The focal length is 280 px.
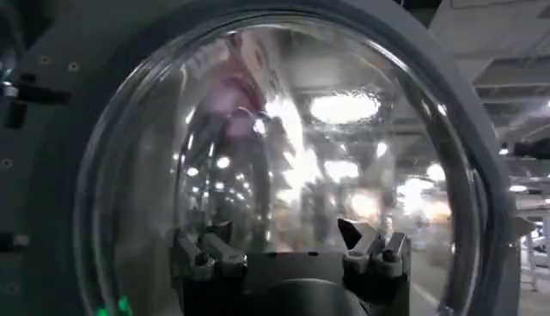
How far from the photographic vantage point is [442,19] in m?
3.806

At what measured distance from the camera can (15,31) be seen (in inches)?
10.02

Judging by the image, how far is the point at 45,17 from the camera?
272 millimetres

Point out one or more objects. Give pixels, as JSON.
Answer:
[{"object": "dryer door", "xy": [284, 154]}]
